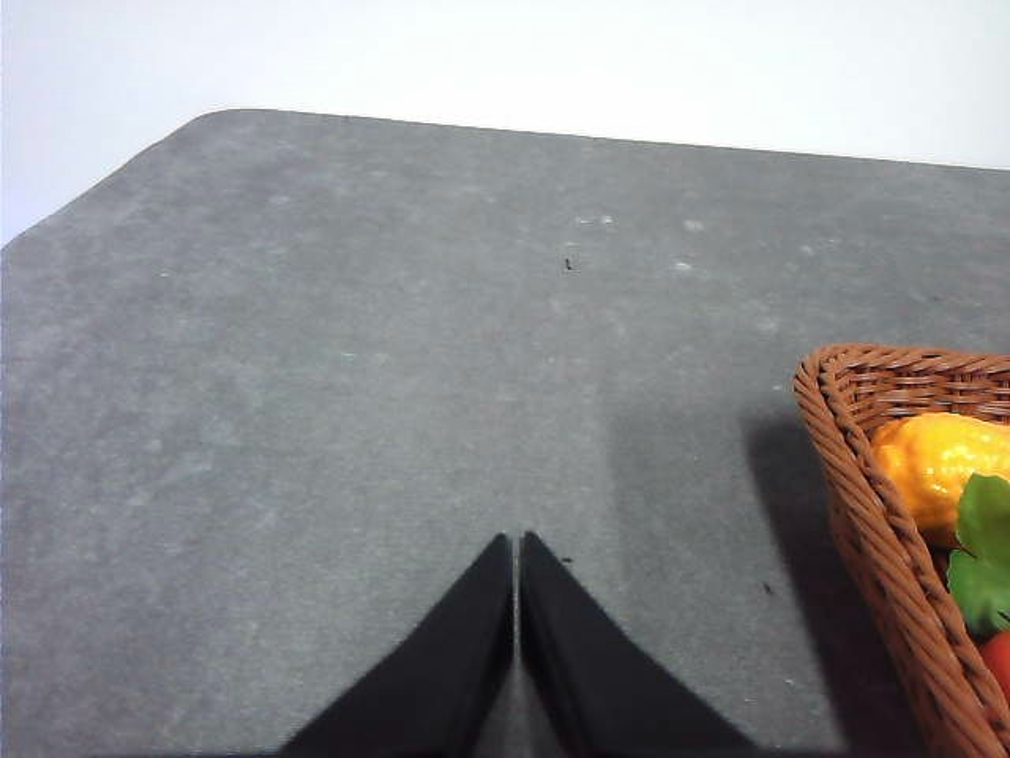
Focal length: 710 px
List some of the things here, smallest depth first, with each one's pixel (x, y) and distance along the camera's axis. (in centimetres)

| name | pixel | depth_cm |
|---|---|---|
| yellow squash | [930, 458] | 24.7 |
| brown wicker basket | [845, 392] | 28.3 |

